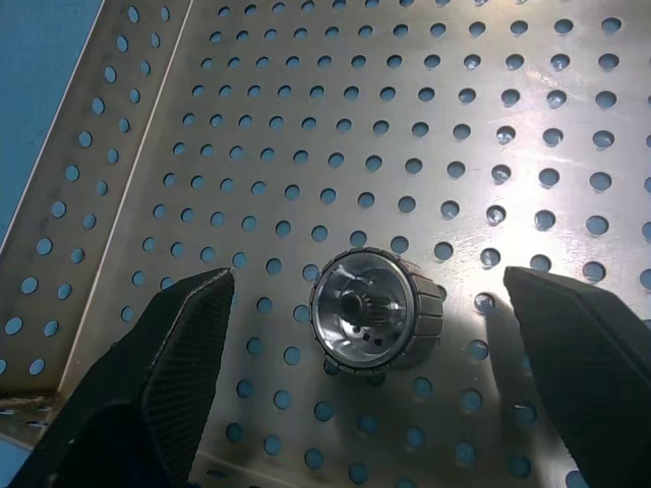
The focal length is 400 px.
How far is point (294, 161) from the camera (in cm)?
15.9
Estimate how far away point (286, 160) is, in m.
0.159
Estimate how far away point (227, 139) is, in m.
0.170
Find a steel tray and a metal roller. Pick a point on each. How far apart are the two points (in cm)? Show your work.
Steel tray: pixel (569, 153), depth ≈ 13.0 cm
Metal roller: pixel (373, 314), depth ≈ 10.8 cm
Difference across the image ≈ 8.4 cm
Depth difference = 13.0 - 10.8 = 2.2 cm
Straight-line distance = √(difference across the image² + depth difference²) = √(8.4² + 2.2²) = 8.7 cm
